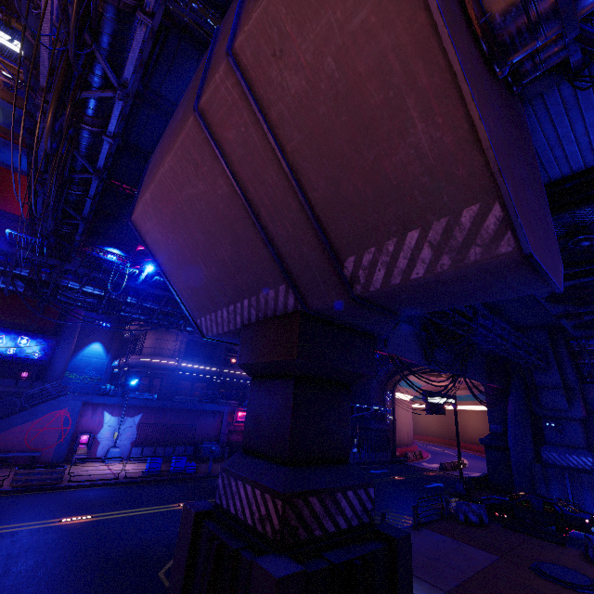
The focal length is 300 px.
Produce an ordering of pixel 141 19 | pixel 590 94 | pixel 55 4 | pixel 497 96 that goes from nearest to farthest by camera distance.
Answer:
pixel 497 96 < pixel 590 94 < pixel 141 19 < pixel 55 4

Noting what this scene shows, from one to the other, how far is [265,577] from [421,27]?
812cm

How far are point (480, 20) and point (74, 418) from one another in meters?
29.4

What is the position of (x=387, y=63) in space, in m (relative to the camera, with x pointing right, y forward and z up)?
(1.16, 3.81, 3.00)

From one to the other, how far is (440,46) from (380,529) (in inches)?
362

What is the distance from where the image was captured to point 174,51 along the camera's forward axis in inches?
500

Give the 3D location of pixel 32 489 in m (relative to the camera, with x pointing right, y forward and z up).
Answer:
(-13.97, 15.71, -10.19)

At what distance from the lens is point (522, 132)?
221 inches

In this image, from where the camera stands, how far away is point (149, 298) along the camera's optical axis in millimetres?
22156

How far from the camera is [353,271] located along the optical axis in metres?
5.66

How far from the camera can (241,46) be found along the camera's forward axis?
193 inches

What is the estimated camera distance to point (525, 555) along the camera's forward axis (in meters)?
13.1

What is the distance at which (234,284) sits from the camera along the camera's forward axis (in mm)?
8305

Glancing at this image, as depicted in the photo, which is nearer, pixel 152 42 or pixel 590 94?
pixel 590 94

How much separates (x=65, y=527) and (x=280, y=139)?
1677 cm

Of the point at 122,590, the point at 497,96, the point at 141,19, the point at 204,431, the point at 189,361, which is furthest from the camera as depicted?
the point at 189,361

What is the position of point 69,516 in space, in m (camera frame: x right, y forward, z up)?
(-10.13, 13.20, -9.76)

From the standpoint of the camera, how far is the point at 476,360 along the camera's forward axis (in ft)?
76.4

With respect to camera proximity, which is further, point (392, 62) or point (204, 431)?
point (204, 431)

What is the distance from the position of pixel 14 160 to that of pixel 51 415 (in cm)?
3118

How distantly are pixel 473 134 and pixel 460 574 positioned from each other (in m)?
14.7

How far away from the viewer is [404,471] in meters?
30.9

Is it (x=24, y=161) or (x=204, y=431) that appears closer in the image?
(x=204, y=431)
